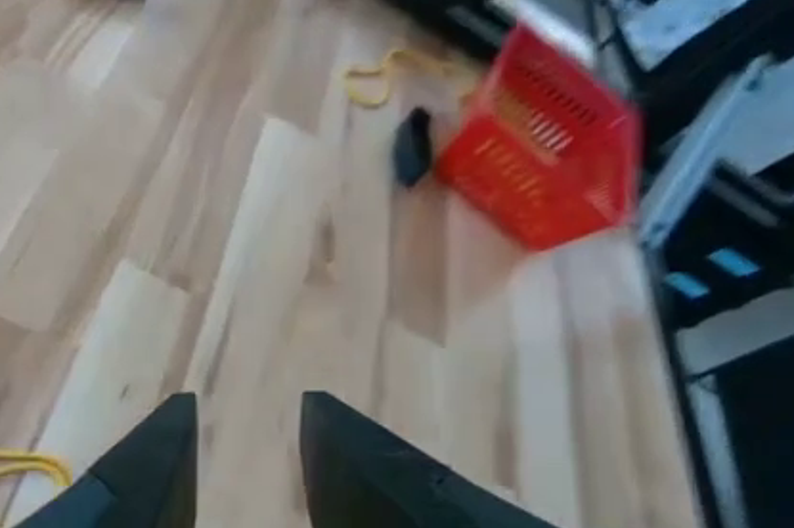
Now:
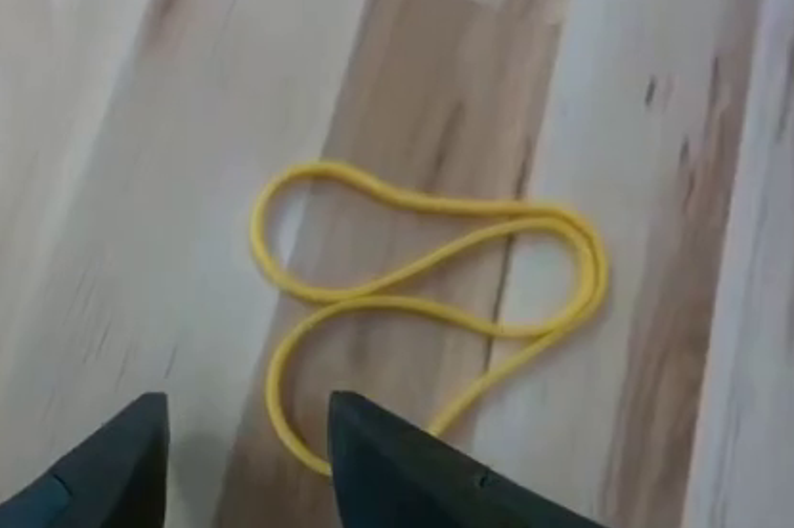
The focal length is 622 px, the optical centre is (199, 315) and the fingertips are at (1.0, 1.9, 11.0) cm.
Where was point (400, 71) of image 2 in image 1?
out of view
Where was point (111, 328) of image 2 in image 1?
out of view
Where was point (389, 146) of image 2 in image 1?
out of view
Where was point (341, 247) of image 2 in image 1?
out of view
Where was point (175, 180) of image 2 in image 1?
out of view
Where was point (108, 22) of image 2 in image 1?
out of view
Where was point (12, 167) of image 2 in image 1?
out of view
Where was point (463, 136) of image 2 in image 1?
[3, 410]
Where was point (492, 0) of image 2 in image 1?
[39, 329]
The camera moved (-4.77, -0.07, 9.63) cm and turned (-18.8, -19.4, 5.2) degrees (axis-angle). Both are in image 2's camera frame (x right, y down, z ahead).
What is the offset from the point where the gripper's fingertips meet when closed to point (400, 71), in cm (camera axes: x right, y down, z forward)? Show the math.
In image 1: out of view, so can't triangulate
Estimated depth ≈ 13.1 cm
Right of the camera = (x − centre x) × depth ÷ focal length = (400 − 199) × 13.1 ÷ 622 = 4.2 cm
Down from the camera = (y − centre y) × depth ÷ focal length = (71 − 315) × 13.1 ÷ 622 = -5.1 cm
From the fingertips = (right, down, depth) − fingertips = (4.2, -5.1, 13.1) − (1.0, 1.9, 11.0) = (3.2, -7.0, 2.1) cm
Between the fingers? no
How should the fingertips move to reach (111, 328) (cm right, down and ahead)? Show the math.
In image 1: out of view, so can't triangulate
Estimated depth ≈ 11.8 cm
Right of the camera = (x − centre x) × depth ÷ focal length = (111 − 199) × 11.8 ÷ 622 = -1.7 cm
Down from the camera = (y − centre y) × depth ÷ focal length = (328 − 315) × 11.8 ÷ 622 = 0.2 cm
From the fingertips = (right, down, depth) − fingertips = (-1.7, 0.2, 11.8) − (1.0, 1.9, 11.0) = (-2.7, -1.7, 0.8) cm
Between the fingers? maybe
